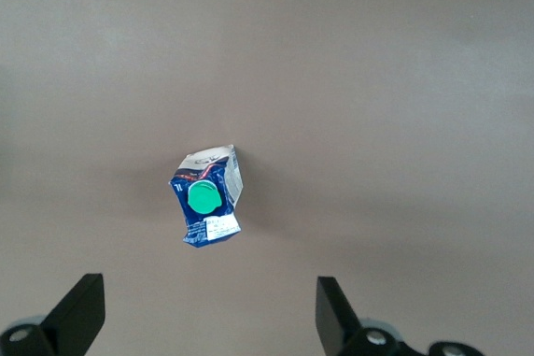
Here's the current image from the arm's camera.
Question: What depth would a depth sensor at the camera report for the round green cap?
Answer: Approx. 36.4cm

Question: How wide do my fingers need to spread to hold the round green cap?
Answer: Approx. 3.4cm

